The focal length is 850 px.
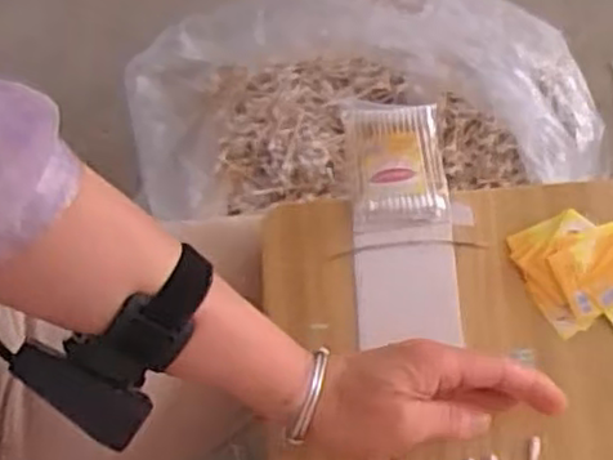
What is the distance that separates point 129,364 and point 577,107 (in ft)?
2.144

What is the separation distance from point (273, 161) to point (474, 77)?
0.233 metres

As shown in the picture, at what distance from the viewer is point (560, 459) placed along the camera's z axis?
48.1 cm

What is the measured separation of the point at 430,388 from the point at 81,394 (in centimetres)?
16.8

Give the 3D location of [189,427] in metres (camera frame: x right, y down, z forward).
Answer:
(-0.075, 0.129, 0.580)

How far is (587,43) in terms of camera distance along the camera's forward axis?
1.102 metres

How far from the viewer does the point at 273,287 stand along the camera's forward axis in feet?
1.729

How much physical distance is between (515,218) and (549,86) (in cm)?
45.4

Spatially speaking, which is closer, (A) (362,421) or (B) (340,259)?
(A) (362,421)

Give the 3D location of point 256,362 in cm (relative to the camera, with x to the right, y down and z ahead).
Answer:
(-2.3, 6.4, 41.9)

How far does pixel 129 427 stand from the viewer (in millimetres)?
435

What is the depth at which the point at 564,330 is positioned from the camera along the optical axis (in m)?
0.491

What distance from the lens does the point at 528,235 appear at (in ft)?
1.657

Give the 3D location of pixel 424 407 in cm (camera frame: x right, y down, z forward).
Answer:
(5.9, 8.8, 42.0)

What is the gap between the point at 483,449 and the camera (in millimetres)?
474

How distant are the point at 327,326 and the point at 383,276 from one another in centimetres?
4.6

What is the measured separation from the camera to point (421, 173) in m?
0.520

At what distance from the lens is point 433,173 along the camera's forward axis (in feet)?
1.715

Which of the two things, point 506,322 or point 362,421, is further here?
point 506,322

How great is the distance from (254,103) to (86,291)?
594 millimetres
